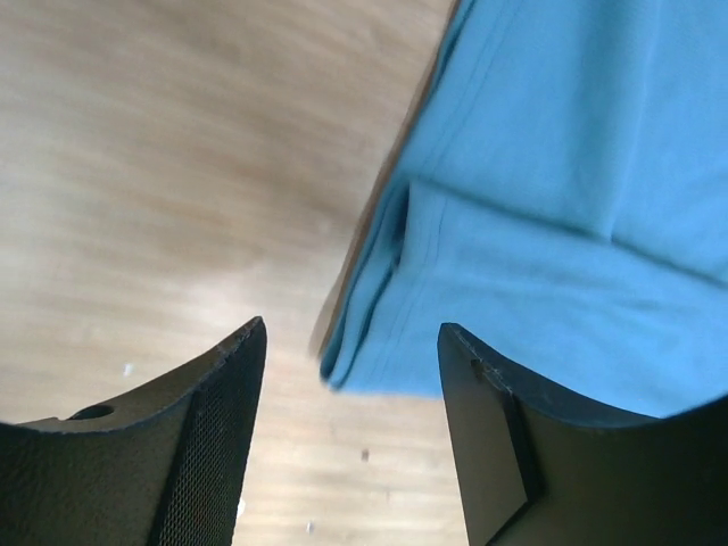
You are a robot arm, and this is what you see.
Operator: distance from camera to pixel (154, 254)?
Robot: ~16 cm
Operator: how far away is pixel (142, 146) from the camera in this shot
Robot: ~14 cm
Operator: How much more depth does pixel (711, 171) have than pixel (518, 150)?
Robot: ~3 cm
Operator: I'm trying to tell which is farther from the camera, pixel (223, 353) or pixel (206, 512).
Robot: Pixel (223, 353)
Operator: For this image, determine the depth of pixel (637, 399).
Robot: ~28 cm
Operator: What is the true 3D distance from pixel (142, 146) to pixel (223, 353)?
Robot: ~8 cm
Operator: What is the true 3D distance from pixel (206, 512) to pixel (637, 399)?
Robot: ~28 cm
